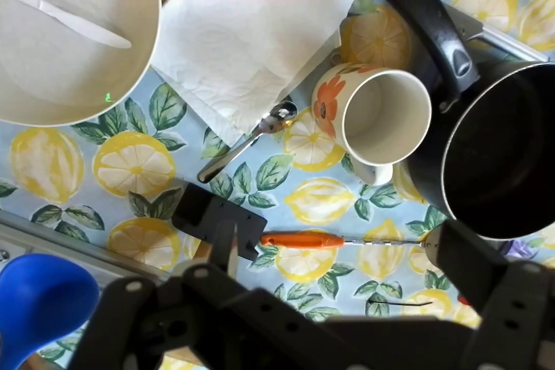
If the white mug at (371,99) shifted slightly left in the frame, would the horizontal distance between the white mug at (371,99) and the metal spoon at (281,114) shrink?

Yes.

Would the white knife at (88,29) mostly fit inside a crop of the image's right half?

No.

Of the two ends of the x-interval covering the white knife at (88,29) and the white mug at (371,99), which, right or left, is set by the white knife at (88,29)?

Left.

